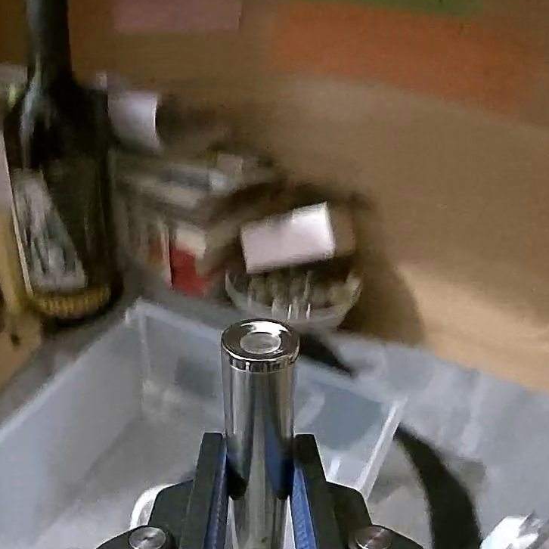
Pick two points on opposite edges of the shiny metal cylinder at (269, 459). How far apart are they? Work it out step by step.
Actual size ~ 1.6 cm
Edges: (227, 459), (293, 459)
Size in the image = 293 - 227 = 66 px
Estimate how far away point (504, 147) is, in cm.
28.5
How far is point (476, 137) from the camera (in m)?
0.293
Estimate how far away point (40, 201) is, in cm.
27.0
